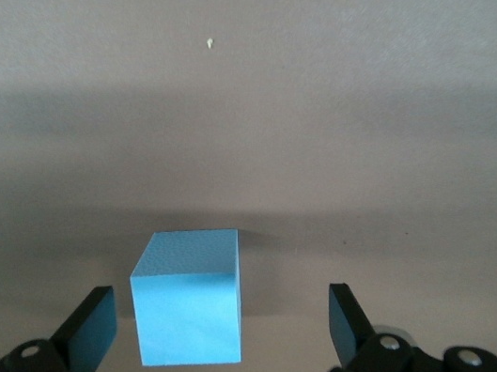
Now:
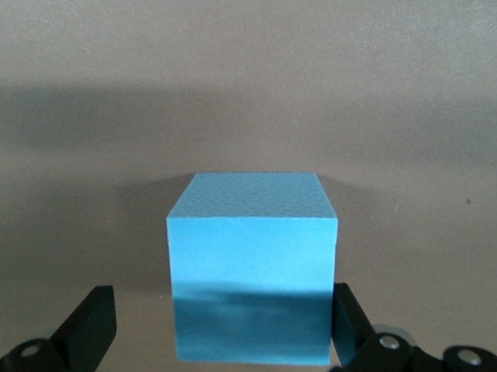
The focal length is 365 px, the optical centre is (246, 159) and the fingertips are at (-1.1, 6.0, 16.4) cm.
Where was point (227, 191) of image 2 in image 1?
[172, 250]
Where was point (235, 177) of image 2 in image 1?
[180, 235]
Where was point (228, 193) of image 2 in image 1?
[173, 251]
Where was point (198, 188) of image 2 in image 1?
[153, 248]
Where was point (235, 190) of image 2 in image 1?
[178, 247]
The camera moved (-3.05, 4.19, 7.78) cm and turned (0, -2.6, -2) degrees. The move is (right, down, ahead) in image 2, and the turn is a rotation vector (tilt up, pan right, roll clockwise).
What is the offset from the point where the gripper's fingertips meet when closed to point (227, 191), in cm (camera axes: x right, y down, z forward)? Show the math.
Same point in image 1: (172, 250)
Lens distortion: small
Corrected for the turn = (172, 250) rotated by (0, 2.6, 2) degrees = (186, 247)
Parallax in y = 247 - 191 = 56 px
Pixels from centre = 247 - 159 = 88 px
Depth = (focal length * move down - pixels from centre * move ahead) / parallax = (365 * 4.19 - 88 * 7.78) / 56 = (1529.35 - 684.64) / 56 = 844.71 / 56 = 15.1 cm
Right of the camera = (x - centre x) * depth / focal length = (227 - 246) * 15.1 / 365 = -0.8 cm
Down from the camera = (y - centre y) * depth / focal length = (191 - 159) * 15.1 / 365 = 1.3 cm
From the fingertips = (right, down, depth) - fingertips = (-0.8, 1.3, 15.1) - (-1.1, 6.0, 16.4) = (0.3, -4.7, -1.3) cm
If I closed now, would that point be between the fingertips? no
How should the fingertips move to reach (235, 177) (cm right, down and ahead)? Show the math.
Same point in image 1: (180, 235)
Lens distortion: small
Corrected for the turn = (180, 235) rotated by (0, 2.6, 2) degrees = (194, 232)
Parallax in y = 232 - 177 = 55 px
Pixels from centre = 232 - 159 = 73 px
Depth = (focal length * move down - pixels from centre * move ahead) / parallax = (365 * 4.19 - 73 * 7.78) / 55 = (1529.35 - 567.94) / 55 = 961.41 / 55 = 17.5 cm
Right of the camera = (x - centre x) * depth / focal length = (235 - 246) * 17.5 / 365 = -0.5 cm
Down from the camera = (y - centre y) * depth / focal length = (177 - 159) * 17.5 / 365 = 0.9 cm
From the fingertips = (right, down, depth) - fingertips = (-0.5, 0.9, 17.5) - (-1.1, 6.0, 16.4) = (0.6, -5.1, 1.1) cm
If I closed now, would that point be between the fingertips? no
